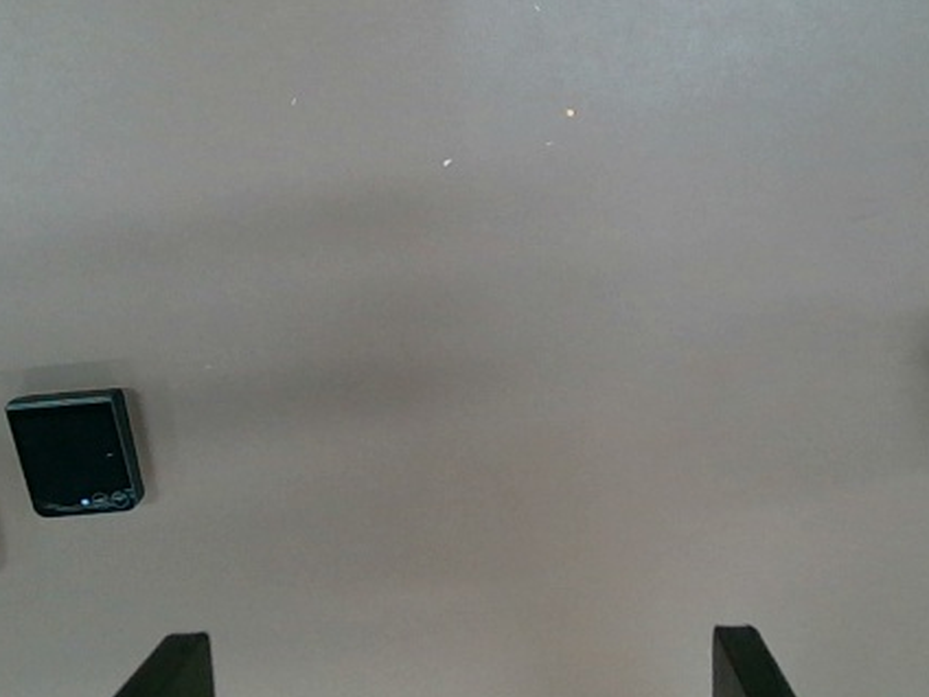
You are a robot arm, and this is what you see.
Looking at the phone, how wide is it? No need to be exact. 0.08 metres, roughly.
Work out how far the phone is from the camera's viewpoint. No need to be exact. The depth is 0.55 metres.
